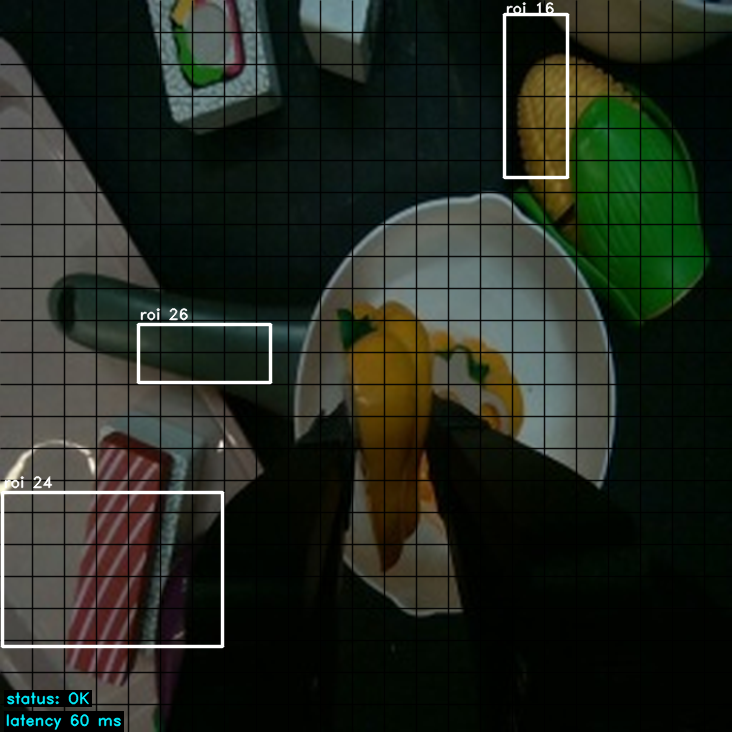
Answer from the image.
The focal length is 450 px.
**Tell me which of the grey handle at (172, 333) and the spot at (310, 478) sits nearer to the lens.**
spot at (310, 478)

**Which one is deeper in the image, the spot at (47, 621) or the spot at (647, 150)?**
spot at (47, 621)

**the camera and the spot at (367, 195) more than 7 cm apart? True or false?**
True

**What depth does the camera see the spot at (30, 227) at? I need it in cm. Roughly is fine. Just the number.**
19

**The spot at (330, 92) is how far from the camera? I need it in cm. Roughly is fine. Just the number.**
18

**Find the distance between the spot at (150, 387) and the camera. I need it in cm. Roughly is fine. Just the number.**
19

